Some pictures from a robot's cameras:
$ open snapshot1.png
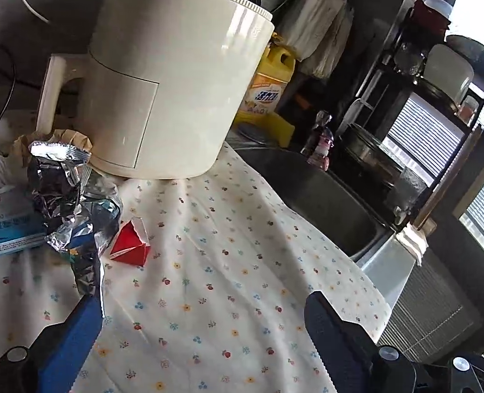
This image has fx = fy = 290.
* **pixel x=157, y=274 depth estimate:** 25.3 centimeters
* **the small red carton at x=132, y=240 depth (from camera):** 26.1 centimeters
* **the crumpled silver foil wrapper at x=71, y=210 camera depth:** 18.5 centimeters
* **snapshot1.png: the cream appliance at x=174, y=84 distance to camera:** 28.3 centimeters
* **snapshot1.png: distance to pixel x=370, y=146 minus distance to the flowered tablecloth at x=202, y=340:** 45.3 centimeters
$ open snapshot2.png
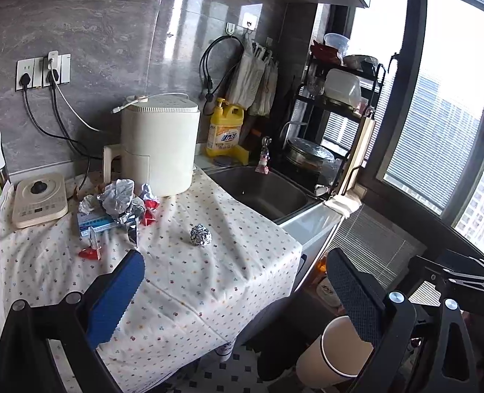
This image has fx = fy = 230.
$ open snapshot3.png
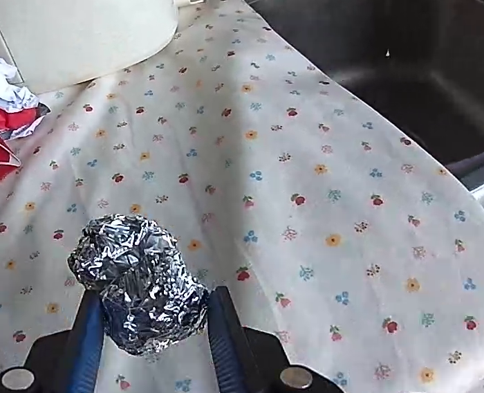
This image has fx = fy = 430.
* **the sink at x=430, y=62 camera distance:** 53.6 centimeters
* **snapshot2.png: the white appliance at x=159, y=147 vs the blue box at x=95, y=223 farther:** The white appliance
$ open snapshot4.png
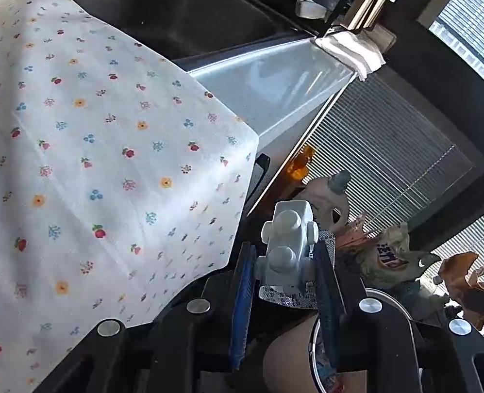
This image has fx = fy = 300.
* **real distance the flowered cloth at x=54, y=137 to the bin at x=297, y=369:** 45.9 centimeters
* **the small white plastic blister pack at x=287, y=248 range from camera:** 11.3 centimeters
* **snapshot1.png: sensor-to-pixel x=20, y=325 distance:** 14.7 centimeters
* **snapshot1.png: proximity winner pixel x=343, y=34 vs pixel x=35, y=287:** Pixel x=35, y=287
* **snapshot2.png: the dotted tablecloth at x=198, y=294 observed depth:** 38.5 centimeters
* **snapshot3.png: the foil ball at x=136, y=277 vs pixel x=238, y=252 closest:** The foil ball at x=136, y=277
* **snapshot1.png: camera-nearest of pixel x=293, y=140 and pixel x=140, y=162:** Pixel x=140, y=162
